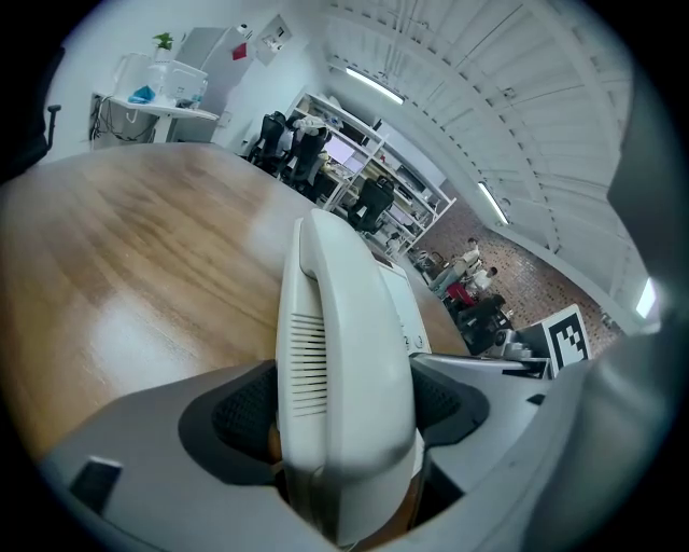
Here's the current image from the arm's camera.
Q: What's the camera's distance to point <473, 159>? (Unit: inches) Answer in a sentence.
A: The depth of point <473, 159> is 95.2 in.
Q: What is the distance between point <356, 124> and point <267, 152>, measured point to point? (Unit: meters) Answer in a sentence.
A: Going straight from point <356, 124> to point <267, 152> covers 1.881 m.
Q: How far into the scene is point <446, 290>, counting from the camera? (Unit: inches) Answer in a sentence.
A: The z-distance from the camera to point <446, 290> is 124.6 in.
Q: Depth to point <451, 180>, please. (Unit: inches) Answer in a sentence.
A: The depth of point <451, 180> is 125.4 in.
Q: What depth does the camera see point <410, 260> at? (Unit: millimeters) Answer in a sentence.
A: In this image, the depth of point <410, 260> is roughly 5259 mm.
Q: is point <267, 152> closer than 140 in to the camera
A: yep
